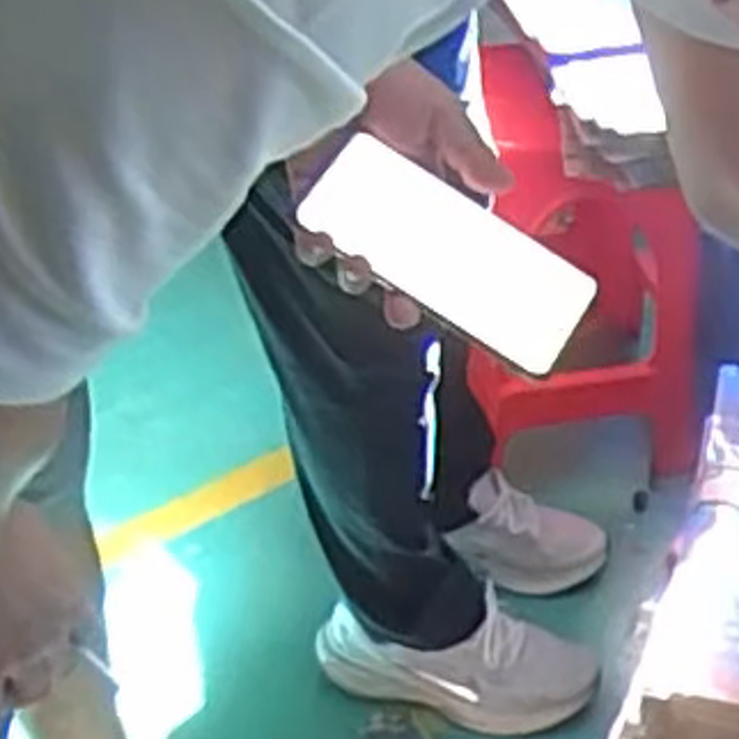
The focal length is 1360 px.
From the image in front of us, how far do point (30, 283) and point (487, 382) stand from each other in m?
1.318

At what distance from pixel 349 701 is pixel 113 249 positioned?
3.601 feet

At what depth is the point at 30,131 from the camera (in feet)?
1.346

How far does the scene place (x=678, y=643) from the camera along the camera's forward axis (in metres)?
1.252

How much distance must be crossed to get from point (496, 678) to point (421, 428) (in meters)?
0.313

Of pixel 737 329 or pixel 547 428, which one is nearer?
pixel 737 329

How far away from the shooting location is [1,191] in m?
0.426

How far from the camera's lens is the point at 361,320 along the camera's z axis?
118.0cm

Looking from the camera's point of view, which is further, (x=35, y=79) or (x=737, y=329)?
(x=737, y=329)

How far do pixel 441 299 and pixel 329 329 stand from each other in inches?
18.68

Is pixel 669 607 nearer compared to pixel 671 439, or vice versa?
pixel 669 607

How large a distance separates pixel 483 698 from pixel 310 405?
1.255ft

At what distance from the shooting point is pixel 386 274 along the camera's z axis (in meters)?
0.726

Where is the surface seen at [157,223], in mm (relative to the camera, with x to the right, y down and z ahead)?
(-67, -46, 448)

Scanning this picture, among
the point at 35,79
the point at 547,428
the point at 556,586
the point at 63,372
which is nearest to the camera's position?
the point at 35,79

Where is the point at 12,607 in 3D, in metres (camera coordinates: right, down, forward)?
(-0.200, 0.135, 0.796)

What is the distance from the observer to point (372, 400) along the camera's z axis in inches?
48.34

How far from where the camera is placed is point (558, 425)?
5.731 ft

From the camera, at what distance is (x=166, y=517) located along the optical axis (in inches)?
69.57

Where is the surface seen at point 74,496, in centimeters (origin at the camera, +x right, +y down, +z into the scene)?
(-22.1, 9.7, 106.0)

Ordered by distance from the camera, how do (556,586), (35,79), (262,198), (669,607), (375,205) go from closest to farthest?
(35,79), (375,205), (262,198), (669,607), (556,586)

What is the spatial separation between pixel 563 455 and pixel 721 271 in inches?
13.16

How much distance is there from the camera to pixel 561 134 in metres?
1.431
